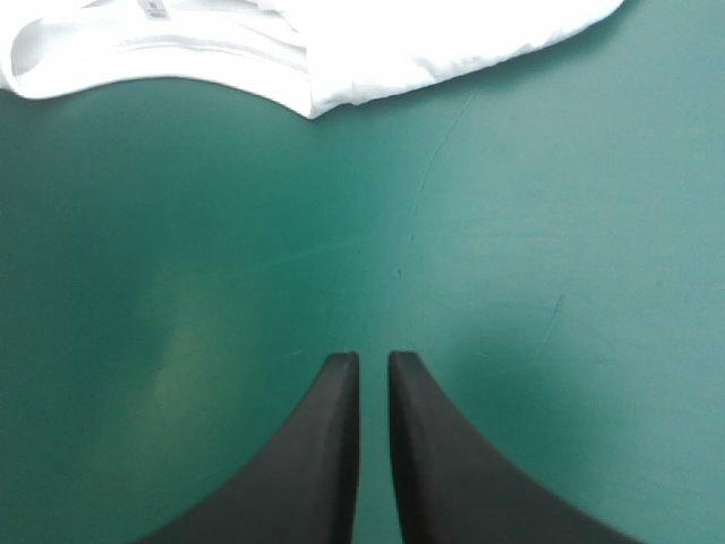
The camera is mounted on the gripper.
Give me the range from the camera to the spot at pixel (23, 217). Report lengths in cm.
Close to 29.7 centimetres.
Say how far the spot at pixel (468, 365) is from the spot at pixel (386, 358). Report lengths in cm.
Close to 3.4 centimetres.
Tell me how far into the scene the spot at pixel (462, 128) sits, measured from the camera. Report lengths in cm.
It's roughly 24.6 centimetres from the lens.
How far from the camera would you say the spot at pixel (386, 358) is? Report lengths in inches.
The camera is 9.3 inches from the spot at pixel (386, 358).
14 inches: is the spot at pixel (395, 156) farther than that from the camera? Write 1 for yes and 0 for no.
0
